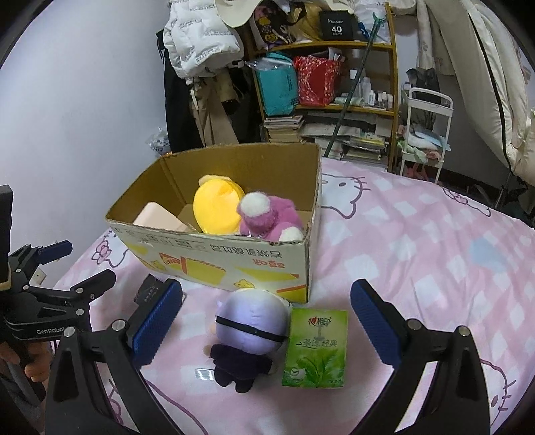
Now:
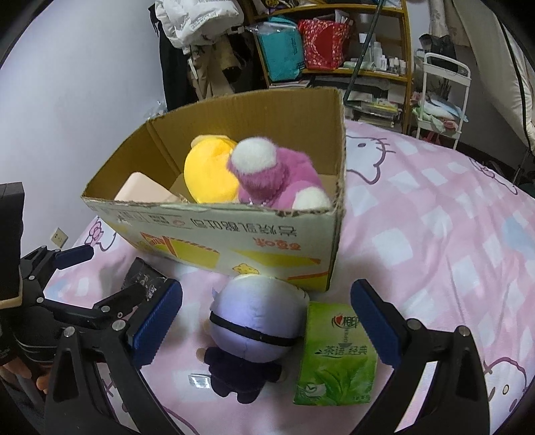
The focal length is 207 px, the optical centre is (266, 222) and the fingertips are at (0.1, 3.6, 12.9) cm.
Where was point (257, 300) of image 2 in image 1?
[254, 304]
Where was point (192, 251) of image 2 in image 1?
[203, 270]
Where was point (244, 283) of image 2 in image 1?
[243, 293]
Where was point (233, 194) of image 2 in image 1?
[234, 227]
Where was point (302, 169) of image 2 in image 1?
[287, 213]
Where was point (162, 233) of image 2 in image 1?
[181, 254]
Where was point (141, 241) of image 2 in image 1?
[157, 260]
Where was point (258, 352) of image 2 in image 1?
[254, 345]
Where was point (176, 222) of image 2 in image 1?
[198, 246]
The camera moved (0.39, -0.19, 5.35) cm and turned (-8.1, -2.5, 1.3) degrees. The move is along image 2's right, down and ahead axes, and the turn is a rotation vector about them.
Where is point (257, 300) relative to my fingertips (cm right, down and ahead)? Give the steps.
In image 1: (254, 304)
Lens distortion: too large to triangulate
Depth ≈ 12.7 cm
Right of the camera ≈ -0.6 cm
Down from the camera ≈ 5.0 cm
Offset = (right, down, depth) − fingertips = (-0.6, 5.0, 12.7) − (0.1, 3.6, 12.9) = (-0.7, 1.4, -0.2) cm
Between the fingers? maybe
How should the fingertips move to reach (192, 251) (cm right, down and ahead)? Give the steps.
In image 1: (203, 270)
Lens distortion: small
With the camera's turn undone = (203, 270) rotated by (8.1, 2.5, -1.3) degrees = (215, 241)
Shift in x = 215 − 192 = 23 px
Pixels from centre = 215 − 266 = -51 px
Depth = (focal length × move right − pixels from centre × move ahead) / shift = (207 × 0.39 − (-51) × 5.35) / 23 = (80.73 − (-272.85)) / 23 = 353.58 / 23 = 15.4 cm
Right of the camera ≈ -5.8 cm
Down from the camera ≈ 2.3 cm
Offset = (right, down, depth) − fingertips = (-5.8, 2.3, 15.4) − (0.1, 3.6, 12.9) = (-5.9, -1.3, 2.5) cm
Between the fingers? no
